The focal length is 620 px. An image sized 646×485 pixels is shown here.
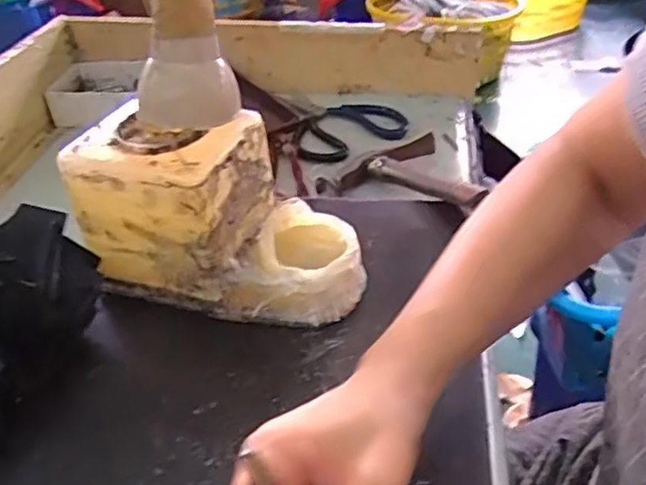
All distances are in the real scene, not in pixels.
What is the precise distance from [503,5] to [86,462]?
256.4 cm

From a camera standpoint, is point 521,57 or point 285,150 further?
point 521,57

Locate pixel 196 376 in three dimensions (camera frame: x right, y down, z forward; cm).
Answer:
(-8.5, 9.0, 42.0)

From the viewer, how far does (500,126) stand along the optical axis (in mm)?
2537

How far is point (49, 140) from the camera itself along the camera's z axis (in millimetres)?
770

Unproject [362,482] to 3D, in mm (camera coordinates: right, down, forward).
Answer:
(15, 94, 246)

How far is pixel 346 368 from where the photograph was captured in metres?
0.41

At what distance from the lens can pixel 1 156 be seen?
71.7cm

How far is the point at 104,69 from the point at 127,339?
1.683ft

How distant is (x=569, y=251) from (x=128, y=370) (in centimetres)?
29.5

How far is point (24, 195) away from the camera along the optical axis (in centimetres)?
69.5

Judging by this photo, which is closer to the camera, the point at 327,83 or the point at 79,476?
the point at 79,476

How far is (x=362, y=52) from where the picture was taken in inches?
31.00

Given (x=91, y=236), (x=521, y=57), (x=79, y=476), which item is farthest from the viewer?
(x=521, y=57)

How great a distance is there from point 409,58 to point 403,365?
1.856ft

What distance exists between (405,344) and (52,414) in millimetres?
242

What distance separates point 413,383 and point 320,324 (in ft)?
0.53

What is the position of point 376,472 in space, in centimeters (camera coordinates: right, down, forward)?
(2.1, 9.2, 25.0)

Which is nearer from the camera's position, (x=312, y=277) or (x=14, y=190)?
(x=312, y=277)

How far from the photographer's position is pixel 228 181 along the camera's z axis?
16.74 inches

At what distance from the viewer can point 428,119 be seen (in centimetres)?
75.2

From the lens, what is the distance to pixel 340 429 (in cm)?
25.9

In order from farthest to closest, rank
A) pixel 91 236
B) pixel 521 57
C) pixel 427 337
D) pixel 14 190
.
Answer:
pixel 521 57 > pixel 14 190 > pixel 91 236 > pixel 427 337
